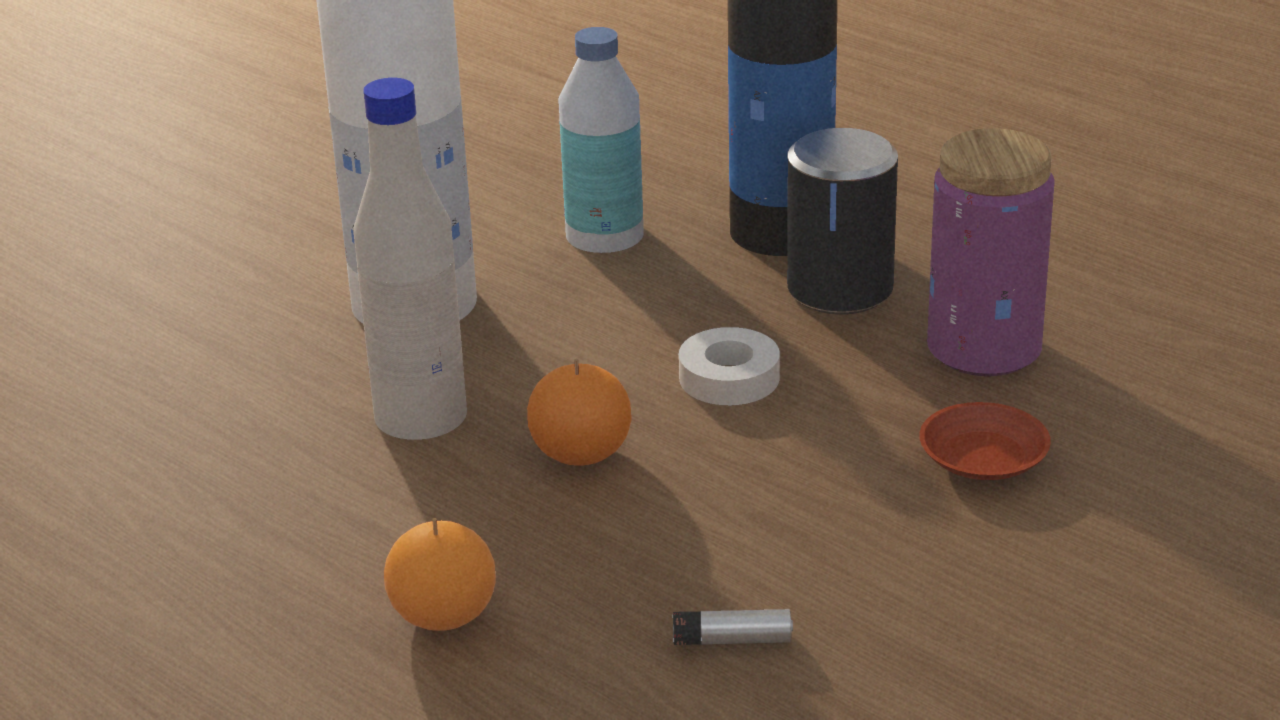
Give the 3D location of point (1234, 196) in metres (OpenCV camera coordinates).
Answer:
(0.443, -0.122, 1.666)

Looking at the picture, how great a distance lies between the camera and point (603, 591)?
1284 mm

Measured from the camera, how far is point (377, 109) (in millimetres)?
1318

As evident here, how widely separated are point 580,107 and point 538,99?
0.285 m

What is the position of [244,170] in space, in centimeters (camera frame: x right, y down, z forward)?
(-31.0, -14.8, 175.2)

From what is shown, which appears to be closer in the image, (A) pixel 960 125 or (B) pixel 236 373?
(B) pixel 236 373

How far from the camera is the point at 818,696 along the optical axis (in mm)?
1201

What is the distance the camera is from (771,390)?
1456 mm

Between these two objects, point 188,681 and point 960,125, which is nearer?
point 188,681

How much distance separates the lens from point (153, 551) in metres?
1.330

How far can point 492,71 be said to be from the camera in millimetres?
1895

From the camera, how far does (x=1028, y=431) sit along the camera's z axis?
139.2 cm

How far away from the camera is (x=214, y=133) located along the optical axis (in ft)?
5.936

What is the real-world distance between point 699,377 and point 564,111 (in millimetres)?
248

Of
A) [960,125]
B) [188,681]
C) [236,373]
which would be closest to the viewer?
[188,681]

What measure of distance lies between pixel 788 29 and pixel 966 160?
182mm

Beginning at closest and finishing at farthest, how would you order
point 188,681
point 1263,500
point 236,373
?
point 188,681 → point 1263,500 → point 236,373

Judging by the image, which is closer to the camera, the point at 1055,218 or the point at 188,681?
the point at 188,681

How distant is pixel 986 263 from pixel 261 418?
0.476 metres

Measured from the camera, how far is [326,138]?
1795 mm

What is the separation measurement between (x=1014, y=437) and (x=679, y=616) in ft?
0.927

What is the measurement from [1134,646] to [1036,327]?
289 millimetres

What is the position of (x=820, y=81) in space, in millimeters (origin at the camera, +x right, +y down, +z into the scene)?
(125, -193, 1547)
